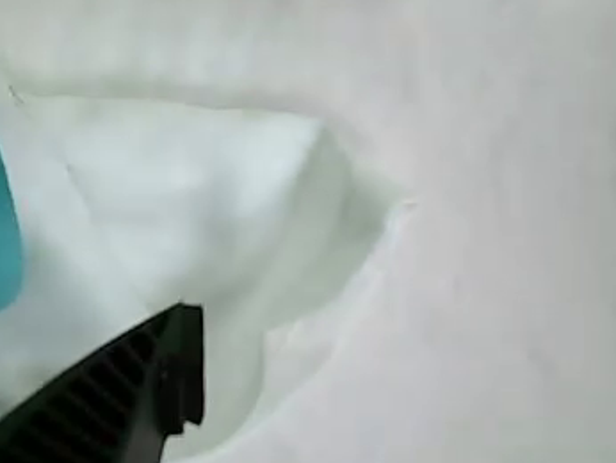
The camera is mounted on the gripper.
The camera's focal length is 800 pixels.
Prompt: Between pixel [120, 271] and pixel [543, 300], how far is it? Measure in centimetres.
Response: I get 10.4 centimetres.

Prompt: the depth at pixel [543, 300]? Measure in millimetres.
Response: About 206 millimetres from the camera.

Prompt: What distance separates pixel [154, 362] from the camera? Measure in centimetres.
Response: Looks like 11.6 centimetres.

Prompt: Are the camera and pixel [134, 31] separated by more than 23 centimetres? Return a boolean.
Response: false

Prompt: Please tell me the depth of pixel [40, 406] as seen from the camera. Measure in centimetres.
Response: It's 10.3 centimetres away.

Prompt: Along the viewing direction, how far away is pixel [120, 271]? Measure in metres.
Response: About 0.179 metres.

